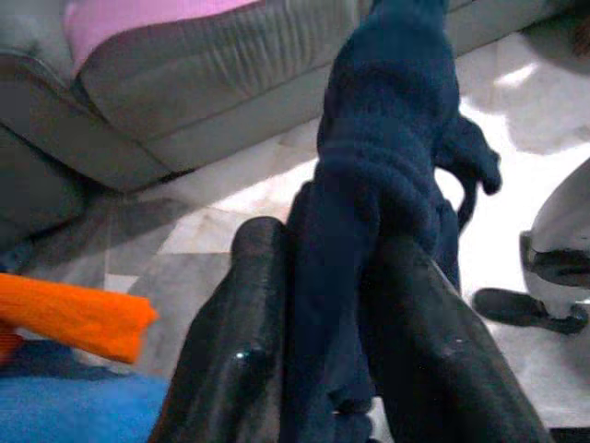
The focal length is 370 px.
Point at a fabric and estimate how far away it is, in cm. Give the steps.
Pixel: (103, 323)
Opposite edges: (69, 344), (80, 287)
Size in pixels = √((80 - 69)² + (344 - 287)²) = 58 px
Physical size ≈ 7.5 cm
Distance = focal length · physical size / size in pixels = 370 · 7.5 / 58 = 47.8 cm
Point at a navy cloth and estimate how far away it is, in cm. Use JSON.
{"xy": [392, 126], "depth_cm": 8.0}
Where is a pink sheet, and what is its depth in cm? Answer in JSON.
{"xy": [93, 20], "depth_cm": 68.6}
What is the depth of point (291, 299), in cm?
7.6
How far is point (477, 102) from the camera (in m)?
0.98
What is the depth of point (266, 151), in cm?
101.6
